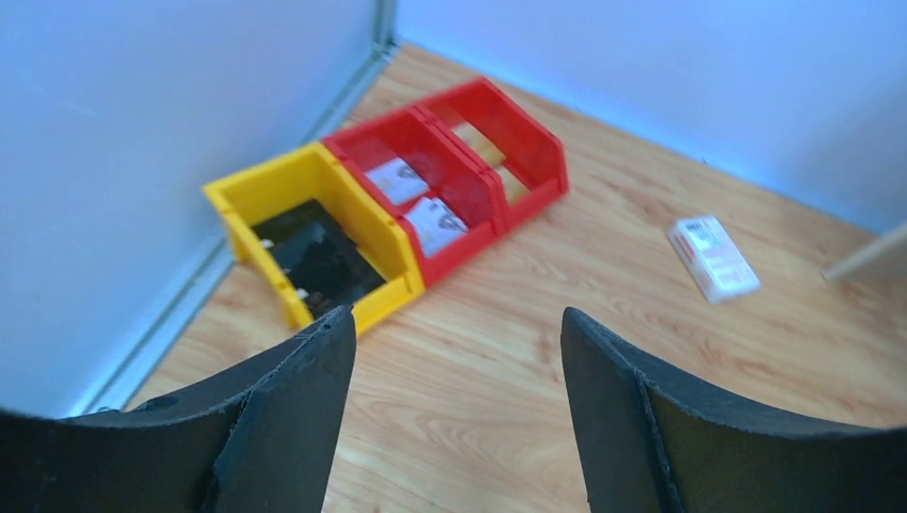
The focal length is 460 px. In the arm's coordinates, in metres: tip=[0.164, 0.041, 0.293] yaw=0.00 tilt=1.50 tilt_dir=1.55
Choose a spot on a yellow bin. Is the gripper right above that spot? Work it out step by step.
Yellow bin: at (304, 175)
Going straight down, the gripper lands at: (383, 475)
Offset right in the image ≈ -0.110 m
Offset up in the image ≈ 0.266 m
Image right, in the arm's axes = (cos(yaw), sin(yaw)) = (cos(0.00), sin(0.00)) = (1.000, 0.000)
Image up, in the arm's axes = (-sin(yaw), cos(yaw)) = (0.000, 1.000)
Move = offset right · image right + offset up · image up = -0.110 · (1.000, 0.000) + 0.266 · (0.000, 1.000) = (-0.110, 0.266) m
Goal = tip + move = (0.164, 0.041) + (-0.110, 0.266) = (0.054, 0.307) m
Length of the move = √((-0.110)² + 0.266²) = 0.288 m
Lined up (within 0.02 m)? 0.288 ≥ 0.02, so no
